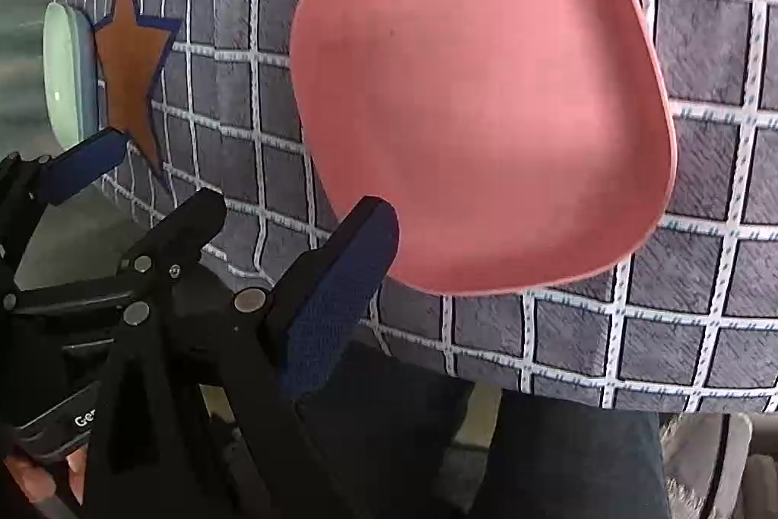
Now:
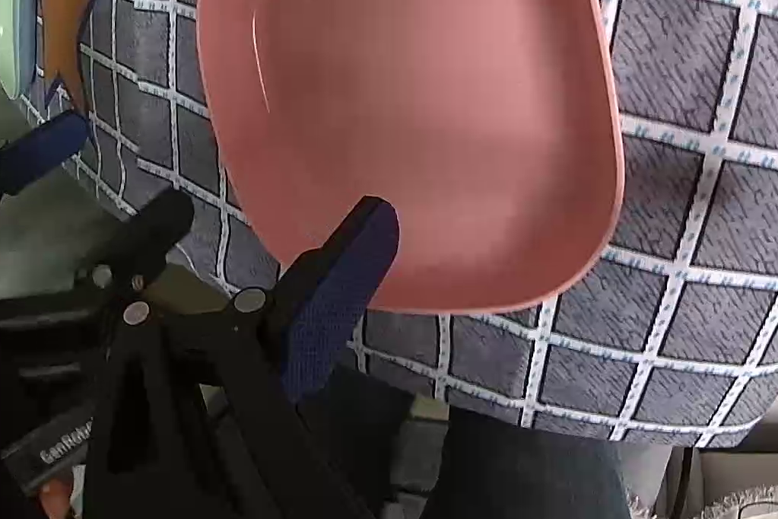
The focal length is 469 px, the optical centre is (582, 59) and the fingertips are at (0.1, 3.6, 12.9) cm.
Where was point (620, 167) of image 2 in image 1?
[673, 147]
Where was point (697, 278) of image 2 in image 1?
[748, 235]
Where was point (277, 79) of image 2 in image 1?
[365, 110]
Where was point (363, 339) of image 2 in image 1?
[452, 337]
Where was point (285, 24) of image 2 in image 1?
[372, 62]
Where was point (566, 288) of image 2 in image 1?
[632, 258]
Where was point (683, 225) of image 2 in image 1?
[730, 188]
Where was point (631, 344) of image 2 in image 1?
[697, 307]
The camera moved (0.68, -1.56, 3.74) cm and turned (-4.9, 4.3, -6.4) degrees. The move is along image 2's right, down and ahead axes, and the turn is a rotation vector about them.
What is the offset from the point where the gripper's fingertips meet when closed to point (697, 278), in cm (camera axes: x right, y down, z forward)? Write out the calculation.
In image 1: (748, 235)
Lens distortion: noticeable, but triangulation still works here
With the camera's turn undone = (748, 235) rotated by (4.9, -4.3, 6.4) degrees = (688, 202)
Parallax in y = 202 - 278 = -76 px
Pixels from centre = 202 - 59 = 143 px
Depth = (focal length × move down - pixels from centre × move ahead) / parallax = (469 × (-1.56) - 143 × 3.74) / (-76) = (-731.64 - 534.82) / (-76) = -1266.46 / (-76) = 16.7 cm
Right of the camera ≈ 4.6 cm
Down from the camera ≈ 8.6 cm
Offset = (right, down, depth) - fingertips = (4.6, 8.6, 16.7) - (0.1, 3.6, 12.9) = (4.5, 5.0, 3.8) cm
If I closed now, would that point be between the fingertips? no
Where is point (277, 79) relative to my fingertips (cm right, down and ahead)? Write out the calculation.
In image 1: (365, 110)
Lens distortion: too large to triangulate
Depth by eye ≈ 17.4 cm
Right of the camera ≈ -13.4 cm
Down from the camera ≈ 0.9 cm
Offset = (right, down, depth) - fingertips = (-13.4, 0.9, 17.4) - (0.1, 3.6, 12.9) = (-13.5, -2.7, 4.5) cm
If I closed now, would that point be between the fingertips? no
